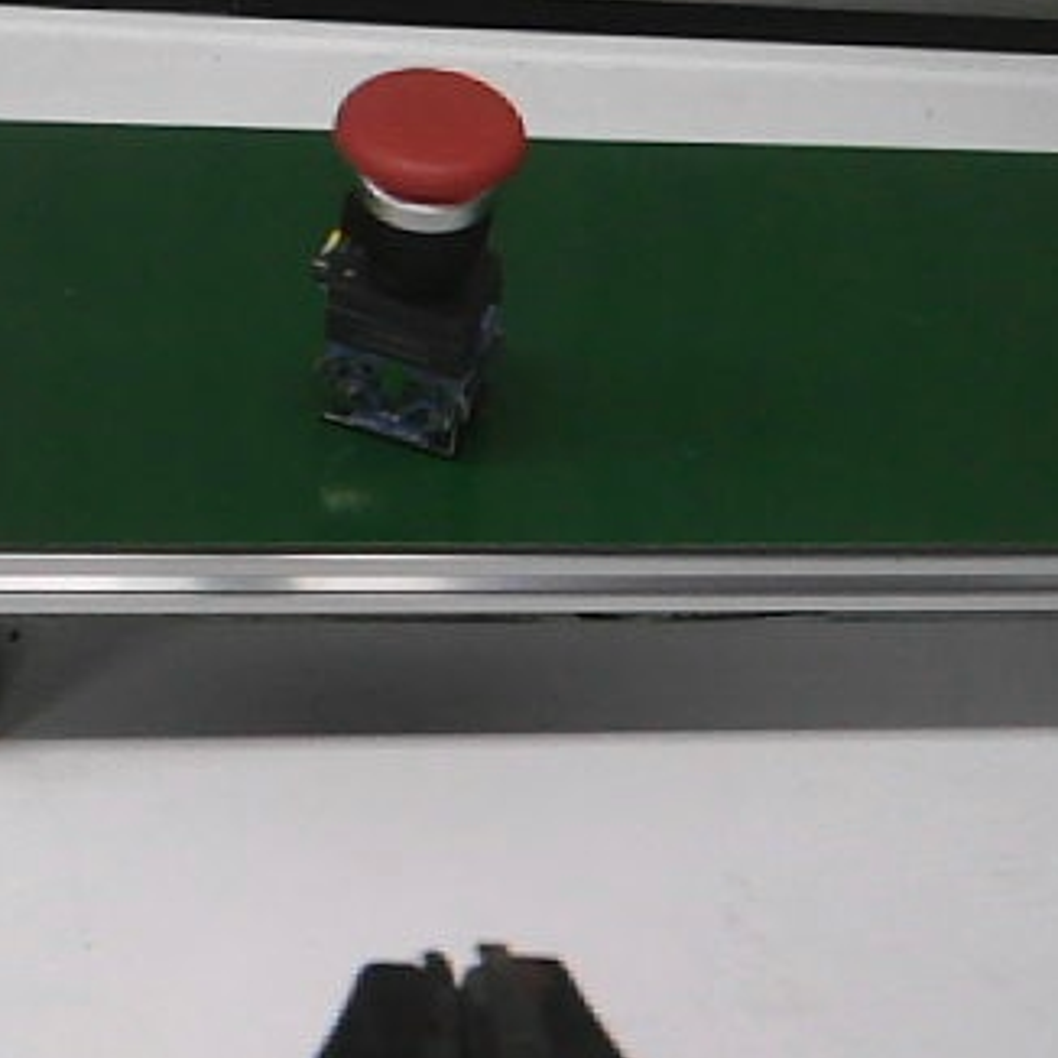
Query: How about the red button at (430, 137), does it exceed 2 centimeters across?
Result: Yes.
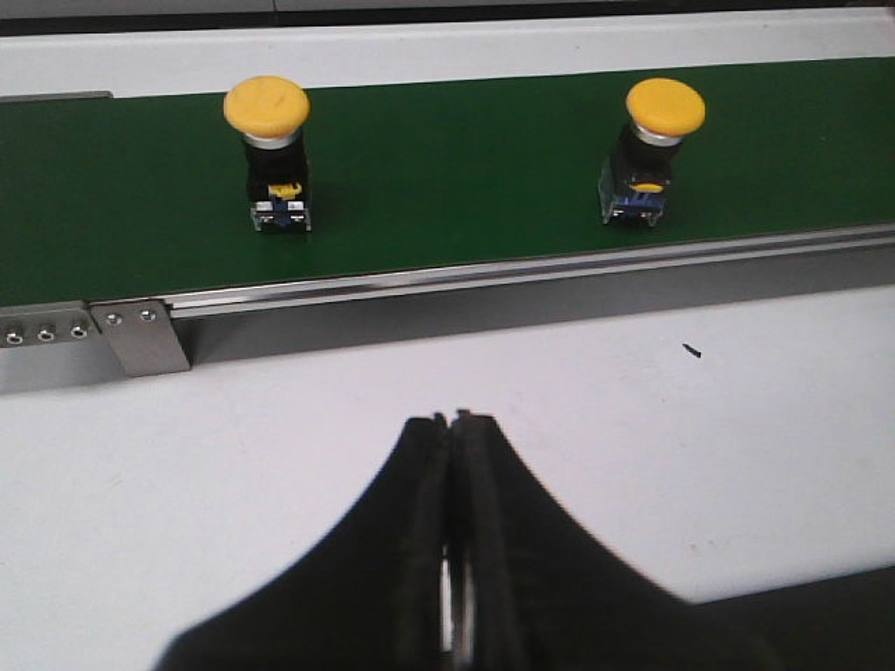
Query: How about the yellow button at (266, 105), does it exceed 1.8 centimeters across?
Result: Yes.
